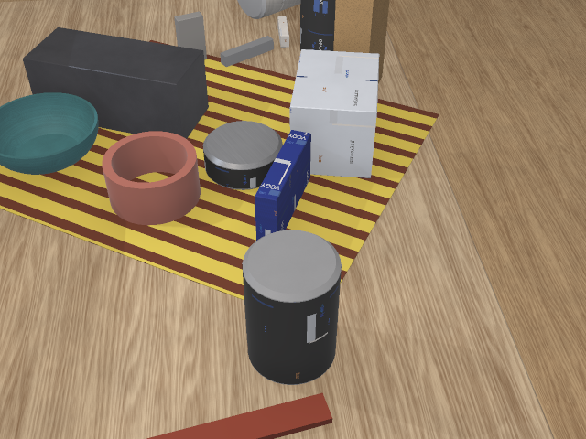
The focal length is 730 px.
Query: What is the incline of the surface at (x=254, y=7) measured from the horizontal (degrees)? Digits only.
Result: 90
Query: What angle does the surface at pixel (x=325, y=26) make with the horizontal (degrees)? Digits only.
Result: 90
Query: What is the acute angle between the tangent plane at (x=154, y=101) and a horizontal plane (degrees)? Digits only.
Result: 90
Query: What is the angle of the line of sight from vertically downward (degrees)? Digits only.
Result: 47
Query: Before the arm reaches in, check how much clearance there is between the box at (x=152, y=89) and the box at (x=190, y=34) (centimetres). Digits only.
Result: 8.2
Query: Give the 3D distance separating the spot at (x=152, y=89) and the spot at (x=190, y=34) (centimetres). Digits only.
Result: 17.4
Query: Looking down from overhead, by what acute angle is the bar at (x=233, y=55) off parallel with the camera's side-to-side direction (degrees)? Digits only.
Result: 37
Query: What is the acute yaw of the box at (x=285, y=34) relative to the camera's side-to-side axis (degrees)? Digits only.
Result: 85
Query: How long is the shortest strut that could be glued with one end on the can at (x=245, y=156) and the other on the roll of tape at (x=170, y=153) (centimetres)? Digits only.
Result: 1.2
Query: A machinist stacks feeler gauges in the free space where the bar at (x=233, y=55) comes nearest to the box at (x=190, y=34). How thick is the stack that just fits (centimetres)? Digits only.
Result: 2.1
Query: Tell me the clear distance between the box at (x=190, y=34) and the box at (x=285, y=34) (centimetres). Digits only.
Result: 10.3
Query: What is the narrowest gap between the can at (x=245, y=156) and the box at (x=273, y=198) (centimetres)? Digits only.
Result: 1.1
